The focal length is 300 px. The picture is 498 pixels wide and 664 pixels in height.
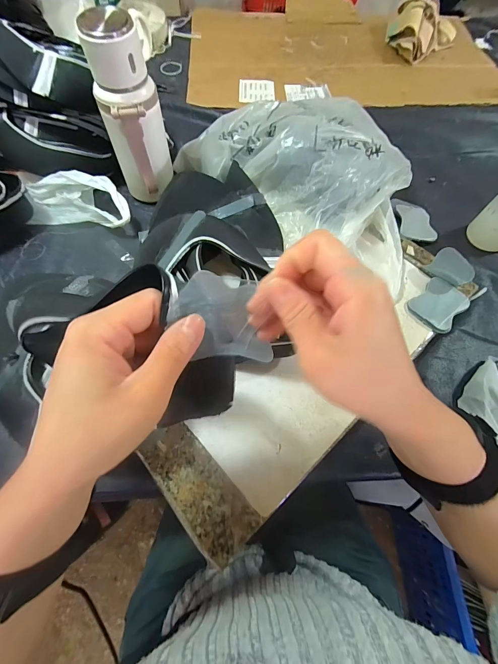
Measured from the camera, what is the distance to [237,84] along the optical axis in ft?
2.23

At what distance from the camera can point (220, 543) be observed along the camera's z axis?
0.29 meters

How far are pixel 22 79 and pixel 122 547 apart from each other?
1092 millimetres

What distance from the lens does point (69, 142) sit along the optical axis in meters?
0.49

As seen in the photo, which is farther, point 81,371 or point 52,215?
point 52,215

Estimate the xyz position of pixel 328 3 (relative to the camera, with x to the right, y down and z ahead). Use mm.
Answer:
(222, -915, 839)

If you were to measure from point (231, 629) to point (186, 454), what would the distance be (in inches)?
6.01

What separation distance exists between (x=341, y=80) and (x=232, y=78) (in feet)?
0.82

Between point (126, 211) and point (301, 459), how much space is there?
42.7cm

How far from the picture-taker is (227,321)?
200 mm

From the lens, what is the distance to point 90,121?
18.82 inches

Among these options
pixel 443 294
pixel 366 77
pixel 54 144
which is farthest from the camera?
pixel 366 77

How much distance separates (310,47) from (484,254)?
2.293 feet

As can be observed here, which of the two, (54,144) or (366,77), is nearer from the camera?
(54,144)

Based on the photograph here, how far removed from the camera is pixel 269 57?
0.74 metres

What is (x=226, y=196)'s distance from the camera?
43.5 centimetres

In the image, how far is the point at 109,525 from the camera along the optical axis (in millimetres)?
899

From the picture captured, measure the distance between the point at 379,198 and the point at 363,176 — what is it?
0.142 ft

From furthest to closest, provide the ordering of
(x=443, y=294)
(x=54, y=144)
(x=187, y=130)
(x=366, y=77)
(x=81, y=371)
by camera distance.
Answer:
1. (x=366, y=77)
2. (x=187, y=130)
3. (x=54, y=144)
4. (x=443, y=294)
5. (x=81, y=371)

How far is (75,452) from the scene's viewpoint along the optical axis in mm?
140

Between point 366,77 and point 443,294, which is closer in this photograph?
point 443,294

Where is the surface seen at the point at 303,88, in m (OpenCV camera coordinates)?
(0.122, -0.544, 0.675)

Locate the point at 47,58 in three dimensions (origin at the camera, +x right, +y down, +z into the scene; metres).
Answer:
(-0.286, -0.390, 0.429)
